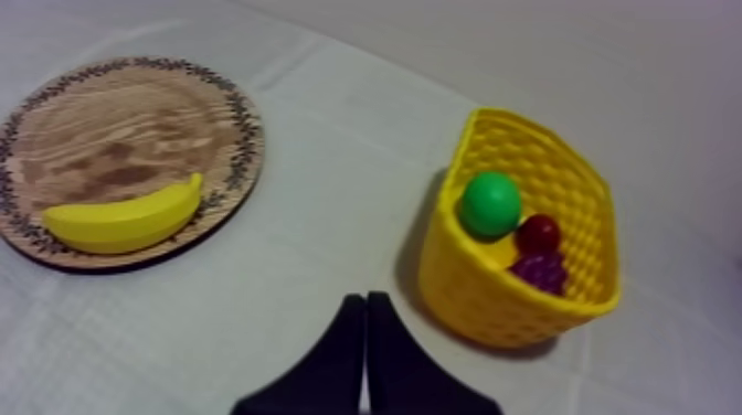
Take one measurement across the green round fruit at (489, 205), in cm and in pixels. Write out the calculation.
True size ~ 6.9 cm
Opposite edges: (489, 171), (489, 240)
Apparent size = 240 - 171 = 69 px
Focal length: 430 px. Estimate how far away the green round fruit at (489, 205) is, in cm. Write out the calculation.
Depth = focal length * true size / apparent size = 430 * 6.9 / 69 = 43.0 cm
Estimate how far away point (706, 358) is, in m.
0.438
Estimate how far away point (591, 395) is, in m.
0.355
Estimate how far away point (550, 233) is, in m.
0.412
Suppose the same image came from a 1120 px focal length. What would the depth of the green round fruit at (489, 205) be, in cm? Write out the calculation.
Depth = focal length * true size / apparent size = 1120 * 6.9 / 69 = 112.0 cm
